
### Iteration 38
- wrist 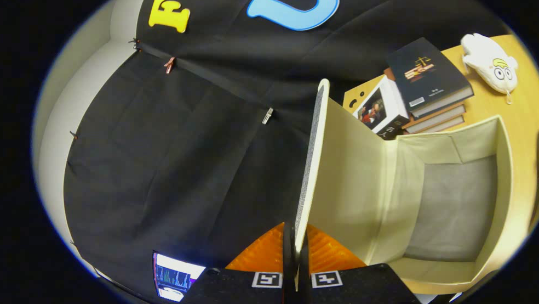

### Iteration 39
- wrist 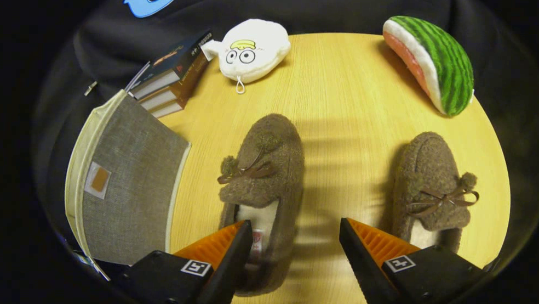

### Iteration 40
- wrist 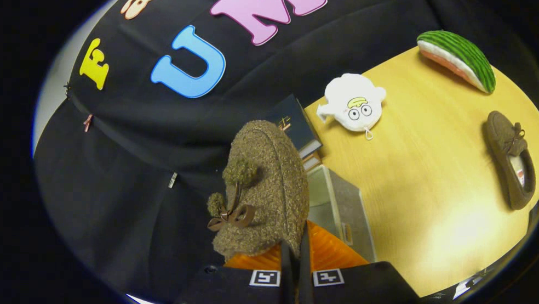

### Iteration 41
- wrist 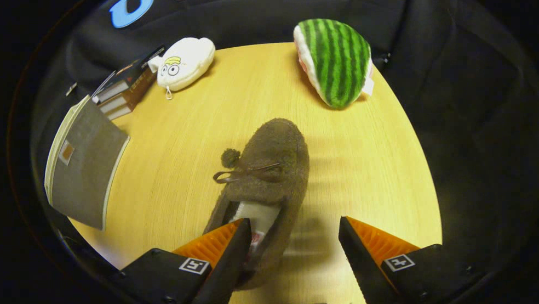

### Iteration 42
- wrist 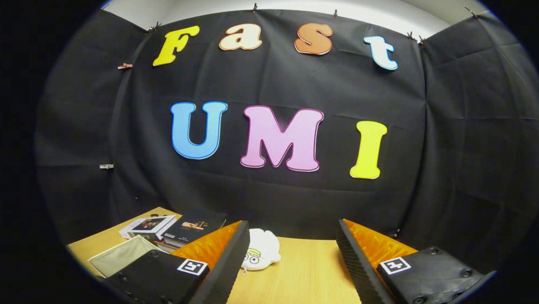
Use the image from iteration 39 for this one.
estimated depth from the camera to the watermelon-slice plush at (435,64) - 15 cm
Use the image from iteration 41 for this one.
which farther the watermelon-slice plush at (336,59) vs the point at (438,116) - The point at (438,116)
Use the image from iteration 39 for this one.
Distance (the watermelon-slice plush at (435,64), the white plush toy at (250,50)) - 33 cm
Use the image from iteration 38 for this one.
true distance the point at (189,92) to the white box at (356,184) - 94 cm
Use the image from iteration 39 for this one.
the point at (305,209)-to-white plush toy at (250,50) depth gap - 9 cm
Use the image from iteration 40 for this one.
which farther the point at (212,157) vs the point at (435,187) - The point at (212,157)
